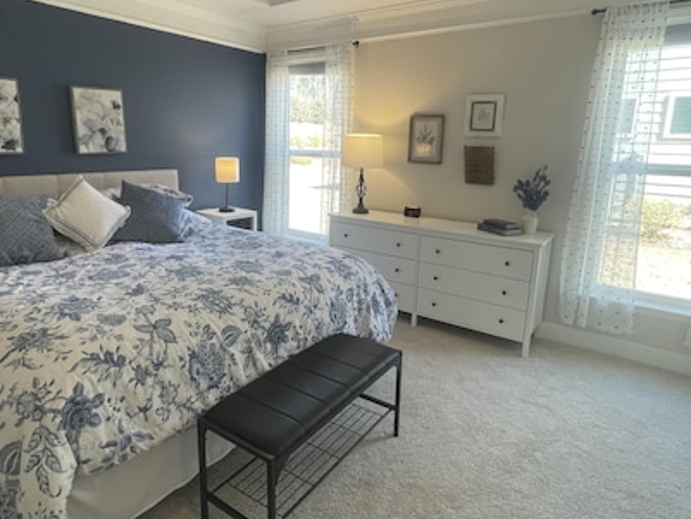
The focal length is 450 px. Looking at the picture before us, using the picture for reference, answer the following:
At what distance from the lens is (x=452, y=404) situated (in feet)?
8.68

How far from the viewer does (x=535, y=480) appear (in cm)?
211

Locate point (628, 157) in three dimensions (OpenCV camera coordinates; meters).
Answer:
(1.82, -0.67, 2.99)

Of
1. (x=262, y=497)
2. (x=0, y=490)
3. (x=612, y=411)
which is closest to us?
(x=0, y=490)

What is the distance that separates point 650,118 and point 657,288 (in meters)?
1.11

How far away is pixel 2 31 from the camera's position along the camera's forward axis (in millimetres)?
2648

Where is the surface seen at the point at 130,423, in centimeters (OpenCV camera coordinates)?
(-74, 55, 151)

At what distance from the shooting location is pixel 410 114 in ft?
12.5

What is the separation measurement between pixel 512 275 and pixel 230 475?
7.18 ft

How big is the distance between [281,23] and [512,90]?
2.27 metres

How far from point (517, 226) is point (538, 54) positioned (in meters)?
1.24

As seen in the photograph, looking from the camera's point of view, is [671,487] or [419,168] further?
[419,168]

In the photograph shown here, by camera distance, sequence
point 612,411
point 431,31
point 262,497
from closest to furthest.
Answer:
1. point 262,497
2. point 612,411
3. point 431,31

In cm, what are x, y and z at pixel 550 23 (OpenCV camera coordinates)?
(142, -166, 311)

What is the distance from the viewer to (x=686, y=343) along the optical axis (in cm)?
305

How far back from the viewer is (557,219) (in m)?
3.37

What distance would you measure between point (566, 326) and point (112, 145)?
12.3 ft

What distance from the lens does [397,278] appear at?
3669mm

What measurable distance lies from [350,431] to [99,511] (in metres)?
1.18

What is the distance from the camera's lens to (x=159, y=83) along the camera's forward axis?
3.62 meters

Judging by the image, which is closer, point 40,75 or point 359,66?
point 40,75

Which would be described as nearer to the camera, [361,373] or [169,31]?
[361,373]

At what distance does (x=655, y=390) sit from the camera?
290 cm
